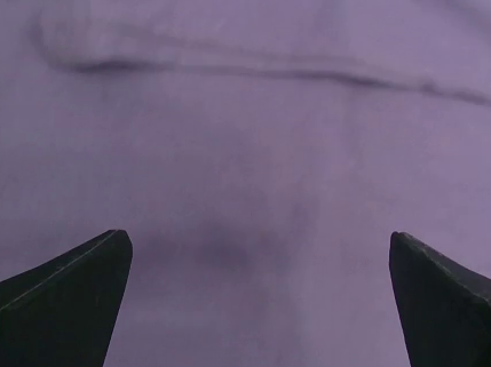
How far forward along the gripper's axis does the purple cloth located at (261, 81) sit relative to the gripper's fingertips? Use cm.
approx. 9.7 centimetres
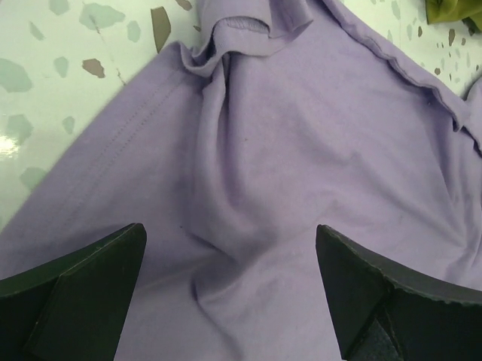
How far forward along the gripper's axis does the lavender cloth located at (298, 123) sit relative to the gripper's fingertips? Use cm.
approx. 8.9 centimetres
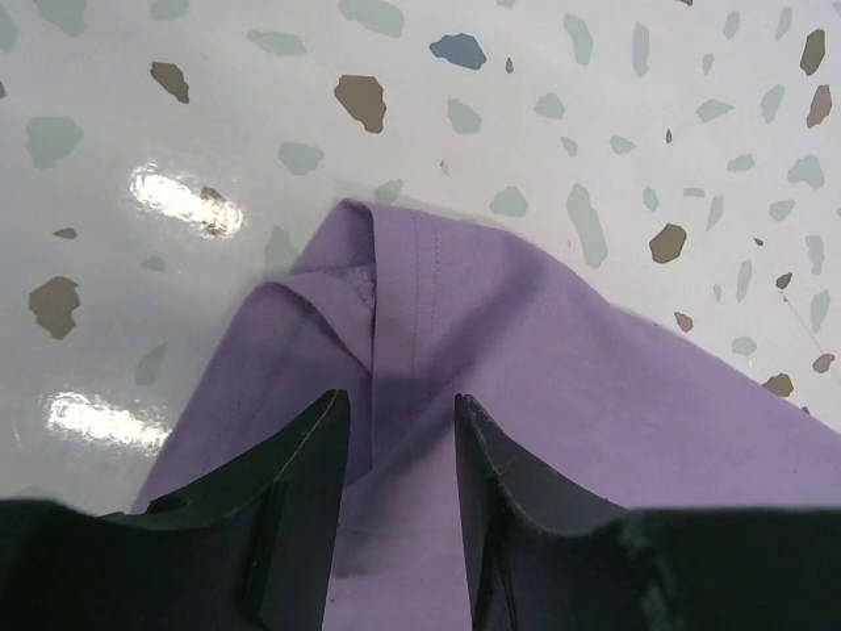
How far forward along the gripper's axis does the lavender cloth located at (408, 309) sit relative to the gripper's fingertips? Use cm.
approx. 3.0 centimetres
